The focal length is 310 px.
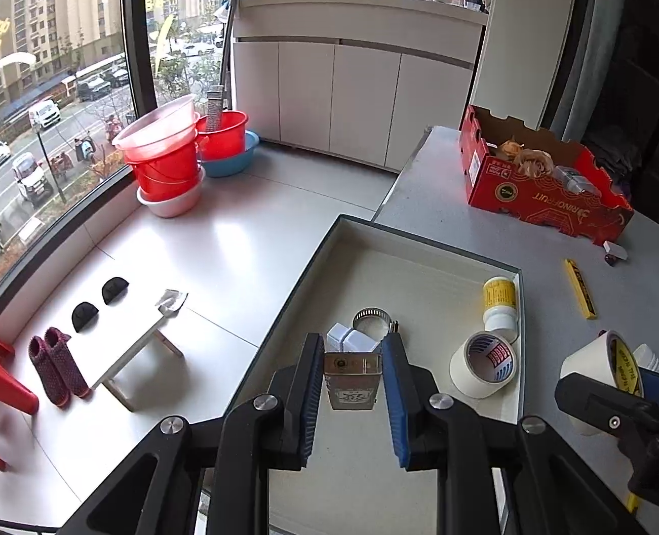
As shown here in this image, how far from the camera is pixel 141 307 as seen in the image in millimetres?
685

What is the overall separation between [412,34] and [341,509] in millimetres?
1305

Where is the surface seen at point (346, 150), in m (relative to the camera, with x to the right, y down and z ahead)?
(0.076, -0.555, 1.398)

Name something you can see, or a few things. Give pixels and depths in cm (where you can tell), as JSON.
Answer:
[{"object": "yellow-labelled bottle", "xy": [500, 303], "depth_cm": 25.3}, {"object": "grey tray", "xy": [413, 233]}, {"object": "small metal tin", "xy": [351, 381], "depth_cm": 12.1}]

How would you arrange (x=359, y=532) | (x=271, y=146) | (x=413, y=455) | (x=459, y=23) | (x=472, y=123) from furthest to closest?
(x=271, y=146) > (x=459, y=23) > (x=472, y=123) > (x=359, y=532) > (x=413, y=455)

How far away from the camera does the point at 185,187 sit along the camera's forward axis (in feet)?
3.797

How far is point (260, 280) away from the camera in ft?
3.304

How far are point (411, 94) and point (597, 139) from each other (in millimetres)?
790

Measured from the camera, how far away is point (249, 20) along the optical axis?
1.082 m

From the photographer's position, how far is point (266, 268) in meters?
1.041

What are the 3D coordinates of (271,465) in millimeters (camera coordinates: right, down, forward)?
(-16, 51, 68)

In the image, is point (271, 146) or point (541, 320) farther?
point (271, 146)

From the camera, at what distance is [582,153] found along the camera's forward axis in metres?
0.465

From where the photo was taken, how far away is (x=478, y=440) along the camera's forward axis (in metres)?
0.059

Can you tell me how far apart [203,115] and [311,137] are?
1.903 feet

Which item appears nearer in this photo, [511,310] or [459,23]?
[511,310]

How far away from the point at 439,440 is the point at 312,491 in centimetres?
16.3

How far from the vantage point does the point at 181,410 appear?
0.699 metres
